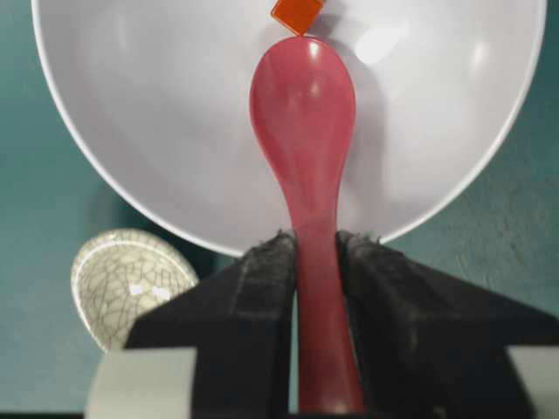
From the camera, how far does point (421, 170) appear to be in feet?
0.651

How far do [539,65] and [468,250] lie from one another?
8.7 centimetres

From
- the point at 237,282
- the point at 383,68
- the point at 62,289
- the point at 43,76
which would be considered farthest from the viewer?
the point at 62,289

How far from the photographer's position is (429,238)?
26.6cm

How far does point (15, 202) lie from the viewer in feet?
0.917

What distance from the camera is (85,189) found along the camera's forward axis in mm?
273

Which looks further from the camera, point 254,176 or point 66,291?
point 66,291

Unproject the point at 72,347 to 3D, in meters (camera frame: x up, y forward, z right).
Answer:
(-0.072, 0.313, -0.113)

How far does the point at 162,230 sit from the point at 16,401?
152 mm

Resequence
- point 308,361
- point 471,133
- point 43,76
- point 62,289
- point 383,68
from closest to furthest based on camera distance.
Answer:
point 308,361, point 471,133, point 383,68, point 43,76, point 62,289

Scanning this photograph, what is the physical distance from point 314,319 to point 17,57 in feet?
0.622

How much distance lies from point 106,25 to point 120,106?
0.090 feet

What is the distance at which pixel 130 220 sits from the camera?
277mm

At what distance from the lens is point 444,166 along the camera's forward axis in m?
0.190

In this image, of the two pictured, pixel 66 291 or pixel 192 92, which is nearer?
pixel 192 92

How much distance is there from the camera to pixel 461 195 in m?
0.256

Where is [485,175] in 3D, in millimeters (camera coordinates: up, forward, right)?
(19, 251, 93)

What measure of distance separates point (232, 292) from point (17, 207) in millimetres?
221

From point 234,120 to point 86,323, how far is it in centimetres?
12.5

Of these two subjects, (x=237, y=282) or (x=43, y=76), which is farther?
(x=43, y=76)

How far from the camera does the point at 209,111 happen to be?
0.223 meters

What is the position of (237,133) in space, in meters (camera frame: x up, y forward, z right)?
(0.033, 0.225, -0.015)

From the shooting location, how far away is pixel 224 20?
0.726 ft
